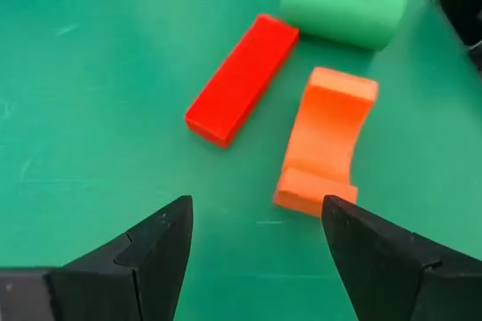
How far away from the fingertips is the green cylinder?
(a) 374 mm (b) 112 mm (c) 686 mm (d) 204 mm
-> (b) 112 mm
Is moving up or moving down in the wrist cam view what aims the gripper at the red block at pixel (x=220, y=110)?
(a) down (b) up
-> (b) up
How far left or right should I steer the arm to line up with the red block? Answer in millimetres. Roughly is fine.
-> left by 15 mm
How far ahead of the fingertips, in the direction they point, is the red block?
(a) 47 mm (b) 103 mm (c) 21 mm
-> (a) 47 mm
